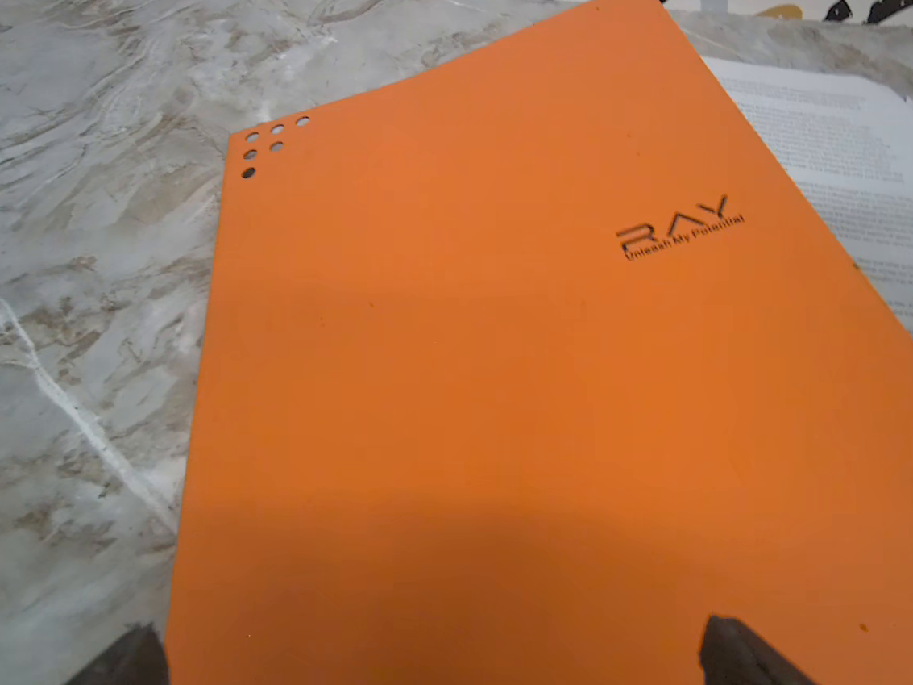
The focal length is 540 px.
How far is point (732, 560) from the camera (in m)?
0.139
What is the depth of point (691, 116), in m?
0.216
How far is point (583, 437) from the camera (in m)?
0.167
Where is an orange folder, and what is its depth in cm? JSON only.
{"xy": [576, 414], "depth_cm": 17.1}
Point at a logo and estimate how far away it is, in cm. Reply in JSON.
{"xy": [695, 222], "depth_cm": 19.2}
